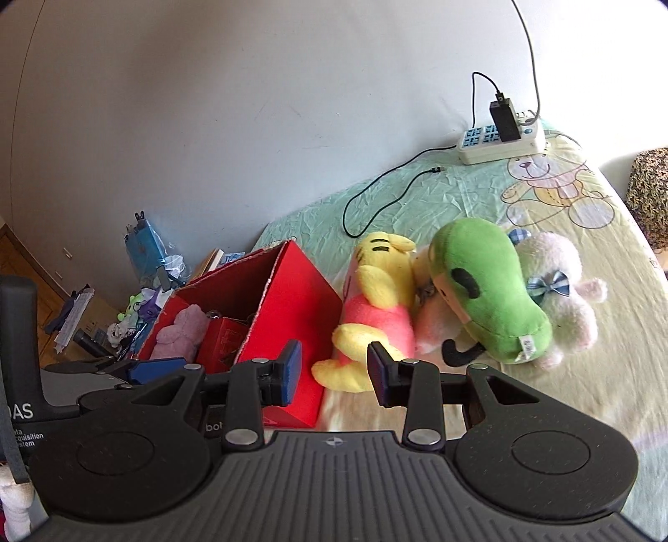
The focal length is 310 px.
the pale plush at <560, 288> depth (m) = 0.216
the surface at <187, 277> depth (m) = 1.020
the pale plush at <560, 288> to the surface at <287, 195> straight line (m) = 0.696
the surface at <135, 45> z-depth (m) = 0.519
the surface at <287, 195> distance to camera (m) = 0.798
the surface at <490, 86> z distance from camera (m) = 0.487
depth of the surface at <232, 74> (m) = 0.578
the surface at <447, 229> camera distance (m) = 0.239
